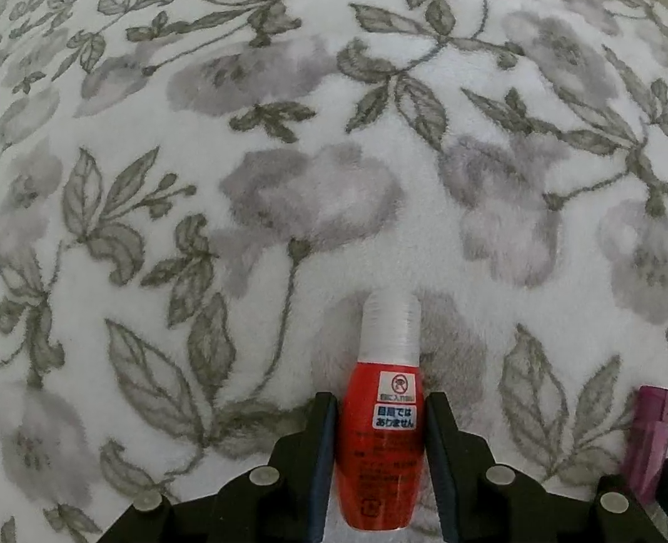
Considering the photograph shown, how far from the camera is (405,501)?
0.097 metres

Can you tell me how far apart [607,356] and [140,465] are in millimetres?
187

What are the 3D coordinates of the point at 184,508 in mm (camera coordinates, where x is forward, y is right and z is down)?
(70, -35, 52)

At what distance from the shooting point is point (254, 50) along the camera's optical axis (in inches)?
6.53

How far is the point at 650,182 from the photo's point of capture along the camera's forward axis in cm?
13.9

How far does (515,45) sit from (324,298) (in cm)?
16.4

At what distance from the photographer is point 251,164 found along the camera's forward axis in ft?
0.486

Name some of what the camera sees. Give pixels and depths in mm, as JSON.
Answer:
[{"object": "small red bottle", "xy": [379, 449], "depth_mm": 99}, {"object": "floral blanket", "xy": [316, 158], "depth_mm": 147}]

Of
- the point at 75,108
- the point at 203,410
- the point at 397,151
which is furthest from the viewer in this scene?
the point at 75,108

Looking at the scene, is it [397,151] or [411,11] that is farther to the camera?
[411,11]

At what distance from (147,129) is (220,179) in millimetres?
53

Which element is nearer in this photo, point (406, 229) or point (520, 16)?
point (406, 229)

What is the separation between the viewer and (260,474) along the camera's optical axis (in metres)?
0.076

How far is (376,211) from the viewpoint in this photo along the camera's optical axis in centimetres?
14.0

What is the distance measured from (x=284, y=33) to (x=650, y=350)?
0.226 meters

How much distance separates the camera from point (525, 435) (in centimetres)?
11.6

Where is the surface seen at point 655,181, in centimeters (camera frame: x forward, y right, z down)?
(13.9, 15.7, -5.0)

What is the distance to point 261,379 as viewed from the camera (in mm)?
127
